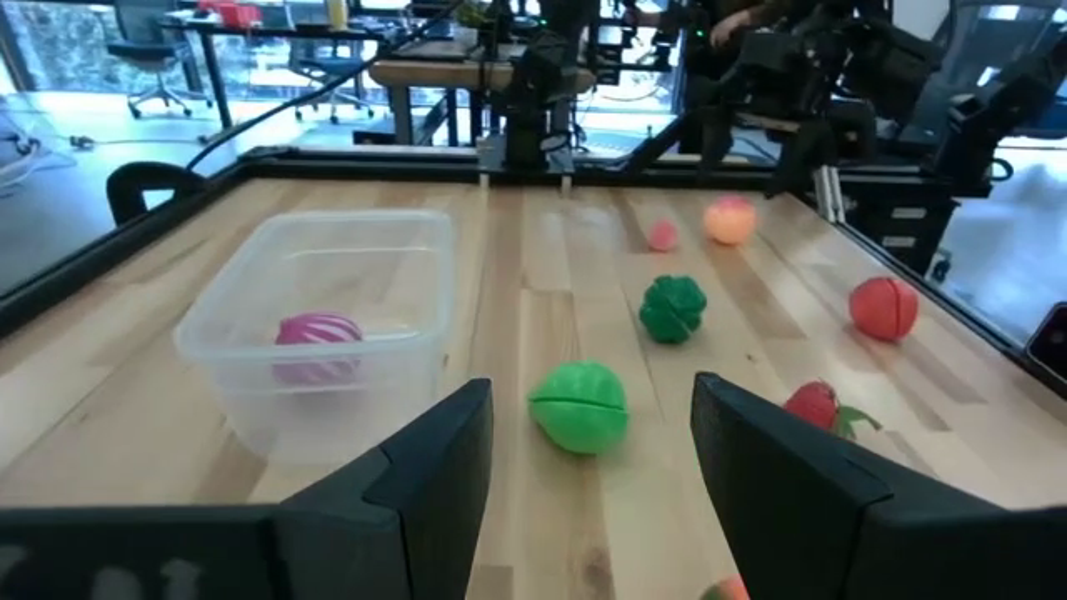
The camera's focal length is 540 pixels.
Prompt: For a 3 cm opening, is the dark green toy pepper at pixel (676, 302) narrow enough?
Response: No

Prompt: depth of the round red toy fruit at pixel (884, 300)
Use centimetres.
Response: 40.6 cm

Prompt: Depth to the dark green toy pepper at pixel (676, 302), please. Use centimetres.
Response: 38.3 cm

